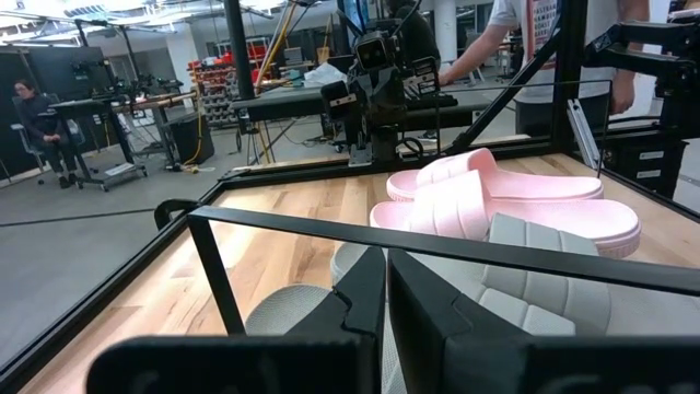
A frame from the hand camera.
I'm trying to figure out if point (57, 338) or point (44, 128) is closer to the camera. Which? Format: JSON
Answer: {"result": "point (57, 338)"}
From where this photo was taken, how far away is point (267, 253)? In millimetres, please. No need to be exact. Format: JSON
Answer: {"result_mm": 510}
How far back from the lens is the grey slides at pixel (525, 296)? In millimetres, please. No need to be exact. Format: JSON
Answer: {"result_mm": 217}
